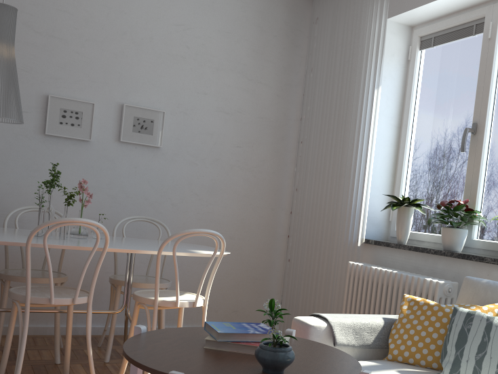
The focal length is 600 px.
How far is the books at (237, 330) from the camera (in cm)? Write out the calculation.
Edges: (205, 330), (269, 333)
Physical size ~ 17.6 cm
Size in the image = sqrt((269 - 205)**2 + (333 - 330)**2) = 64 px
Distance from the camera = focal length * physical size / size in the image = 600 * 17.6 / 64 = 165.0 cm
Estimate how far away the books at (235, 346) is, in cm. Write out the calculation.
Edges: (205, 341), (256, 348)
Physical size ~ 14.1 cm
Size in the image = sqrt((256 - 205)**2 + (348 - 341)**2) = 51 px
Distance from the camera = focal length * physical size / size in the image = 600 * 14.1 / 51 = 165.9 cm
